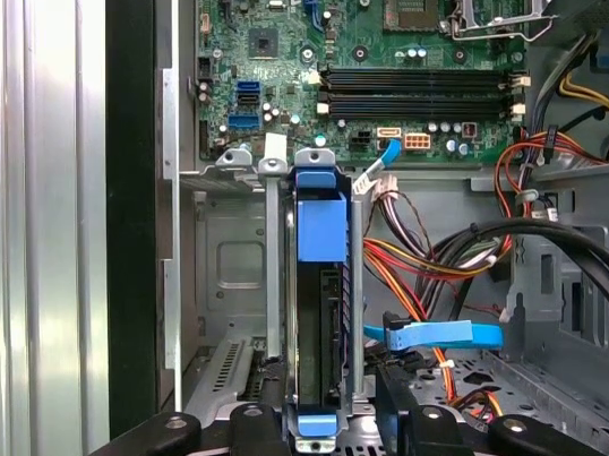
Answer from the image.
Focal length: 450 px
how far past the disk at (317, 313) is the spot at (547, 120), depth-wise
The spot at (547, 120) is 5.8 in farther back.
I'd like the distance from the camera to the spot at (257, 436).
Roughly 3.9 in.
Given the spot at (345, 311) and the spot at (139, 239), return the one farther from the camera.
I think the spot at (345, 311).
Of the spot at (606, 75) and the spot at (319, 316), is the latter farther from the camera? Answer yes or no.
No.
